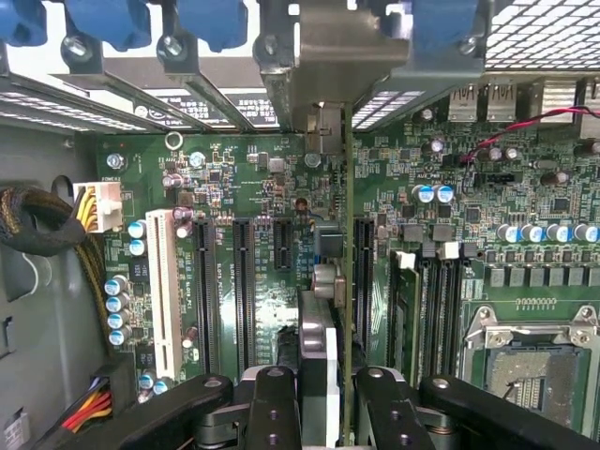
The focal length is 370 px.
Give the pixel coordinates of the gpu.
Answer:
(348, 233)

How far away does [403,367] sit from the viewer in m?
0.186

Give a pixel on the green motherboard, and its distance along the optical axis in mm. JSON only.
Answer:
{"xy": [253, 187], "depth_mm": 189}

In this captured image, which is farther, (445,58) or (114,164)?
(114,164)

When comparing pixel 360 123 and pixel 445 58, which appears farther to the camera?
pixel 360 123

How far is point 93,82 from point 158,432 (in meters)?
0.081

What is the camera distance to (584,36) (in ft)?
0.358

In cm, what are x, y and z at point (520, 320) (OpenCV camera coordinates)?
(12.0, 4.9, 19.9)

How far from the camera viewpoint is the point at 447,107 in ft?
0.554

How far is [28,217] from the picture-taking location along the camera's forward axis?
0.133 m

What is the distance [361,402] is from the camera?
0.095 metres

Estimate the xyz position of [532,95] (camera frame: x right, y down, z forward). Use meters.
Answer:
(0.103, -0.059, 0.161)

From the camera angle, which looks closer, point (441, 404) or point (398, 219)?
point (441, 404)

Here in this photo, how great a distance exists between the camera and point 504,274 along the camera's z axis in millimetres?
191

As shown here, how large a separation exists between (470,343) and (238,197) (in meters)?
0.145

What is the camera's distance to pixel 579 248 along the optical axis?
0.634ft

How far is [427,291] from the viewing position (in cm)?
19.5

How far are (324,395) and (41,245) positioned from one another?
114 millimetres

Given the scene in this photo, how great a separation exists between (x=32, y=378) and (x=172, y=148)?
0.118 meters

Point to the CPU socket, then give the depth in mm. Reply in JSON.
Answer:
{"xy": [534, 367], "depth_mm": 201}
